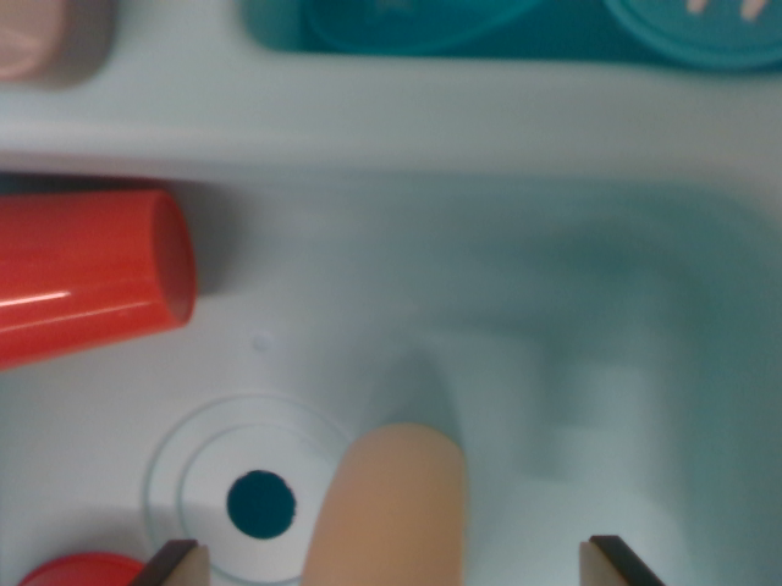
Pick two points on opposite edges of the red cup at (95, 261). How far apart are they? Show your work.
True size ≈ 3.2 cm
Opposite edges: (92, 193), (99, 344)
Size in pixels = √((99 − 92)² + (344 − 193)²) = 151 px
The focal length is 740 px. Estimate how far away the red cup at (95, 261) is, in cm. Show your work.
Distance = focal length × true size / size in pixels = 740 × 3.2 / 151 = 15.7 cm
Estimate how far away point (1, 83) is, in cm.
10.8
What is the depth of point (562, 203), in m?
0.17
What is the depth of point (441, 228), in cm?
17.6
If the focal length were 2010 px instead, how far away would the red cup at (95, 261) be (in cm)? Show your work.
Distance = focal length × true size / size in pixels = 2010 × 3.2 / 151 = 42.6 cm
